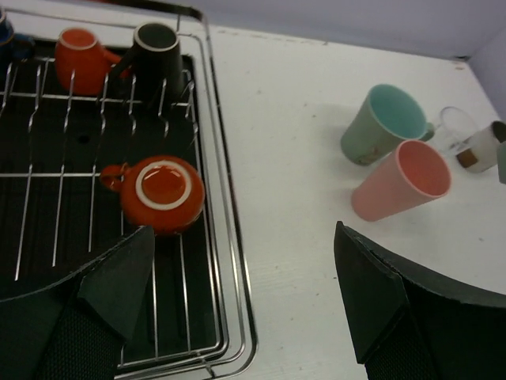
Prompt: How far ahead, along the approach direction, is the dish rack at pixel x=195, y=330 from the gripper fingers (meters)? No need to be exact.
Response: 0.03 m or so.

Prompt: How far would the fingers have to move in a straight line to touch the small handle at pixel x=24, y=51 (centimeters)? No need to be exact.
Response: It measures 38 cm.

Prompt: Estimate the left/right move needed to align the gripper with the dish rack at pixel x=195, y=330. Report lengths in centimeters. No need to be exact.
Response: Maybe 6 cm left.

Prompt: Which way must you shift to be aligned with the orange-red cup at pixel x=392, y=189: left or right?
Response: My answer: right.

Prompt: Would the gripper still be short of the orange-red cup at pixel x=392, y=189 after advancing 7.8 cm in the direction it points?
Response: Yes.

